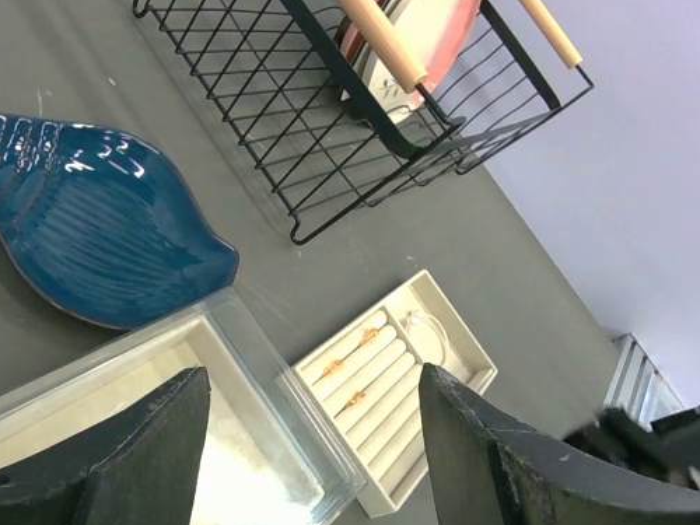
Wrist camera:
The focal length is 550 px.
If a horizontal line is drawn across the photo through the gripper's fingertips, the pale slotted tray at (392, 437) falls below it.
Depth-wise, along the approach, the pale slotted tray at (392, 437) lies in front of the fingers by 134 millimetres.
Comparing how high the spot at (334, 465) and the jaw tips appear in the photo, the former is lower.
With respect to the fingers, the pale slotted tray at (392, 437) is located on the right.
